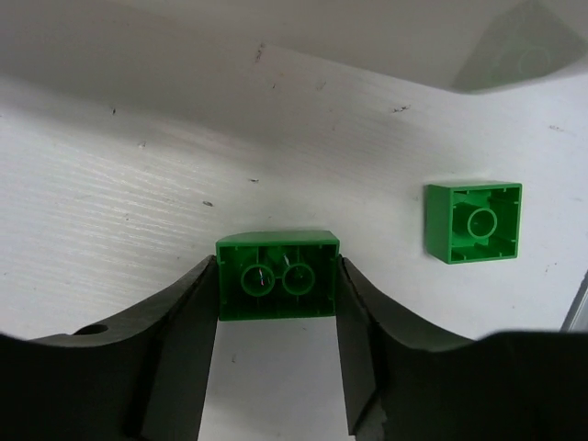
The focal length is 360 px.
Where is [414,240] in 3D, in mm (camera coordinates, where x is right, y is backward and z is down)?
(56, -167, 7)

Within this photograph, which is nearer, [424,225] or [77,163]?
[77,163]

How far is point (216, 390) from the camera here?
0.170 m

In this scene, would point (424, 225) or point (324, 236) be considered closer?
point (324, 236)

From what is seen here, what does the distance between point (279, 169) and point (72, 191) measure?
85mm

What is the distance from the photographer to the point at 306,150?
152mm

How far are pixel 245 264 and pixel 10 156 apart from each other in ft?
0.333

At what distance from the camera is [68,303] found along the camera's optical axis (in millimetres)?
153

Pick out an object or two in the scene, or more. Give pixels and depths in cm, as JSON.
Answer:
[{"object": "green lego", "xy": [277, 280], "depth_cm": 14.1}]

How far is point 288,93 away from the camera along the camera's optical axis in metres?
0.147

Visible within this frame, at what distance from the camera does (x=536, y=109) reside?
0.528ft

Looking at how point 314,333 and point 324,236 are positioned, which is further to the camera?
point 314,333

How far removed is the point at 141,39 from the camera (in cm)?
13.6

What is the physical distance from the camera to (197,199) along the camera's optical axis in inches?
5.95

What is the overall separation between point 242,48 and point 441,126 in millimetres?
91

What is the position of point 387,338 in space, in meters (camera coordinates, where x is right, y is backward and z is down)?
(0.018, -0.069, 0.022)

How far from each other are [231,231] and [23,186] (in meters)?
0.084

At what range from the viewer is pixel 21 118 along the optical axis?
137 millimetres
